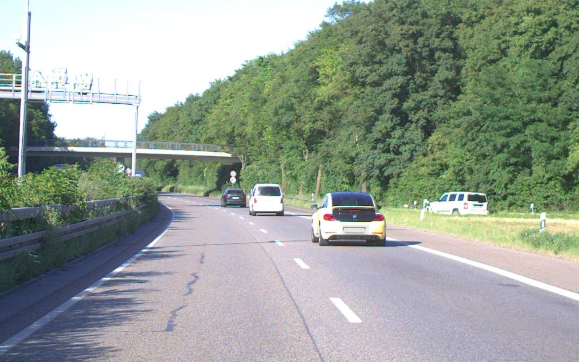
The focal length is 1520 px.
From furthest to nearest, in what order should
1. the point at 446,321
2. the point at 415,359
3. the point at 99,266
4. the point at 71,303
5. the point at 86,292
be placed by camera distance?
the point at 99,266
the point at 86,292
the point at 71,303
the point at 446,321
the point at 415,359

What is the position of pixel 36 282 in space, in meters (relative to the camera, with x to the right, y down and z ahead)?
(-3.80, 1.51, 22.84)

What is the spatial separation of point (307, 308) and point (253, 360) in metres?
6.04

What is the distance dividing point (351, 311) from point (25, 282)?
5285 mm

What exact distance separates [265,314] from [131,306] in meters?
1.81

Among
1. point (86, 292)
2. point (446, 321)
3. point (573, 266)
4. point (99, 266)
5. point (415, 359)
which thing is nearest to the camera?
point (415, 359)

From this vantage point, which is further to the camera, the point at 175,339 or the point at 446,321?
the point at 446,321

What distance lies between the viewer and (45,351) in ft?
46.7

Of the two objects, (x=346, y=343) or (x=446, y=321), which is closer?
(x=346, y=343)

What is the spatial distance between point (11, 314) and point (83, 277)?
7.16m

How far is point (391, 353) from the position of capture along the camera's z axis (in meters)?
14.4

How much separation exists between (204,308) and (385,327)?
3290 millimetres

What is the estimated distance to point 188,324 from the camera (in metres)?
17.3

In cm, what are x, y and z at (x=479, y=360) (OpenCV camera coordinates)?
(173, 162, 1382)

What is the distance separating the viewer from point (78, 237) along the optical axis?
28.7m

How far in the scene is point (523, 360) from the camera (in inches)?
546

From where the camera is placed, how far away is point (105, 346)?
1480cm

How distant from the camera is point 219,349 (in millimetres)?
14454

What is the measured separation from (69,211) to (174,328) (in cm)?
1307

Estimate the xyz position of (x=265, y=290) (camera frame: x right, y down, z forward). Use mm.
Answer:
(-366, 1631, 22822)

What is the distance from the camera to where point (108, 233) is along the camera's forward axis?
37.9 metres

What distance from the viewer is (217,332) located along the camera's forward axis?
1611 cm

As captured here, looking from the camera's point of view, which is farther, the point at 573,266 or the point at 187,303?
the point at 573,266
